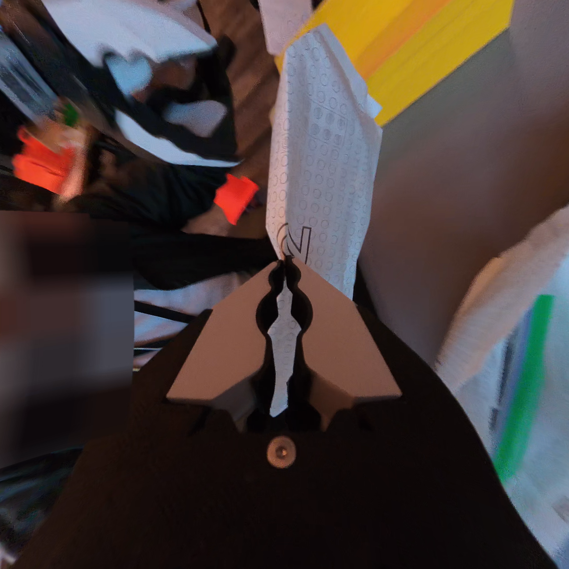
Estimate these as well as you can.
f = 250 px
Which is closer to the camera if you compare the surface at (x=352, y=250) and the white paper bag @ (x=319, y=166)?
The white paper bag @ (x=319, y=166) is closest.

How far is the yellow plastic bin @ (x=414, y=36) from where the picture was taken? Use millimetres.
I'd estimate 290 millimetres.

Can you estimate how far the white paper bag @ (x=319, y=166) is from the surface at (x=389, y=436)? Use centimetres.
About 14.0 centimetres.

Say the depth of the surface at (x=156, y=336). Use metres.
It's 0.397 metres away.

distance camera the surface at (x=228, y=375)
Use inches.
That's 2.8 inches.

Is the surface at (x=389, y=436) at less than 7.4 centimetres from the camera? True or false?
true

